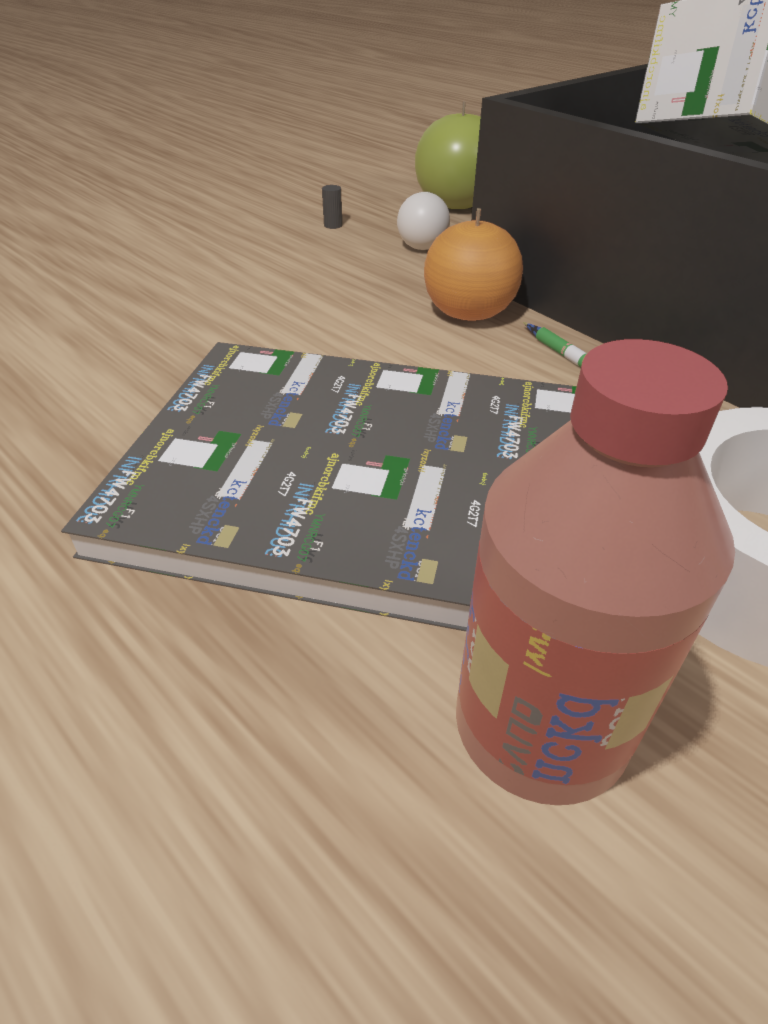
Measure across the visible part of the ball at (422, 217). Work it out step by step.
True span: about 4.1 cm
Edges: (403, 239), (440, 198)
Span in the image = sqrt((440 - 403)^2 + (239 - 198)^2) = 55 px
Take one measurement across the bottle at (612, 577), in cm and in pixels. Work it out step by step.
True span: about 6.0 cm
Edges: (484, 510), (702, 625)
Span in the image = sqrt((702 - 484)^2 + (625 - 510)^2) = 246 px
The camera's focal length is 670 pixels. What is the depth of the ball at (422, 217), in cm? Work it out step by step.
Depth = focal length * true span / span in the image = 670 * 4.1 / 55 = 49.9 cm
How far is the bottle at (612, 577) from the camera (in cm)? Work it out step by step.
Depth = focal length * true span / span in the image = 670 * 6.0 / 246 = 16.3 cm
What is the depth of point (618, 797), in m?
0.22
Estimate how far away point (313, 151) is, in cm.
75.3
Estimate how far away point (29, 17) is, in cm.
149.9
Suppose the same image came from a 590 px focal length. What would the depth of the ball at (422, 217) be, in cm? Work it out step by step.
Depth = focal length * true span / span in the image = 590 * 4.1 / 55 = 44.0 cm
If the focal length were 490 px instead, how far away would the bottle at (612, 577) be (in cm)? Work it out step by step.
Depth = focal length * true span / span in the image = 490 * 6.0 / 246 = 12.0 cm
